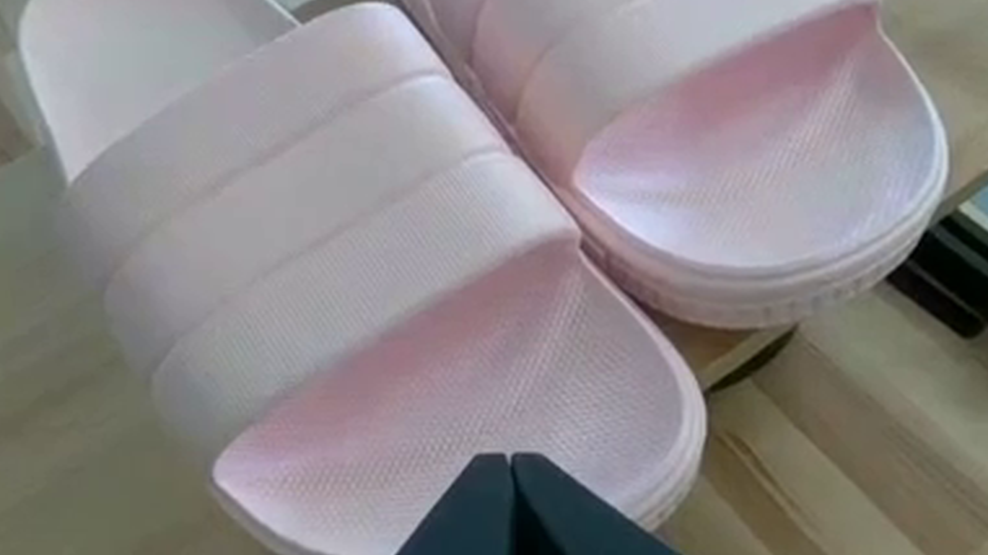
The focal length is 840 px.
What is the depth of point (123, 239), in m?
0.178
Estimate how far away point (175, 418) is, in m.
0.175
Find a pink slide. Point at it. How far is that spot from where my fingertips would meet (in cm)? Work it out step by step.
Where the fingertips would meet: at (517, 485), depth ~ 10.9 cm
Pink slide: at (377, 330), depth ~ 16.5 cm
Ahead = object depth - fingertip depth = 16.5 - 10.9 = 5.6 cm
Right of the fingertips ~ -2.2 cm
Down from the fingertips ~ -2.1 cm
Total distance = sqrt(ahead**2 + right**2 + down**2) = sqrt(5.6**2 + (-2.2)**2 + (-2.1)**2) = 6.4 cm
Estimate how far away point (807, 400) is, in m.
0.348
